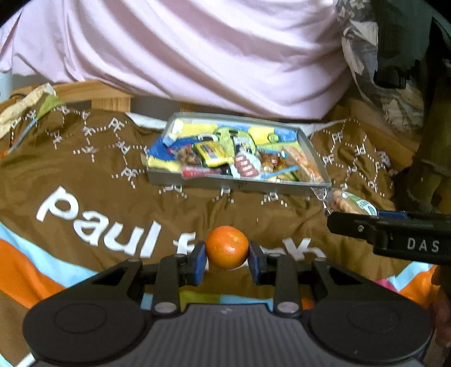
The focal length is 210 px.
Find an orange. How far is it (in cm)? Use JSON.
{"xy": [226, 247], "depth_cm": 13.4}
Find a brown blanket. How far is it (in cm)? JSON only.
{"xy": [93, 181], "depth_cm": 29.5}
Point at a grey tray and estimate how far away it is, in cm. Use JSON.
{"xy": [237, 183], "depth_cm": 36.9}
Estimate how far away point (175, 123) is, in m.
0.511
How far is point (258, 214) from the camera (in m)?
0.345
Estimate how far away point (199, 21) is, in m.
0.404
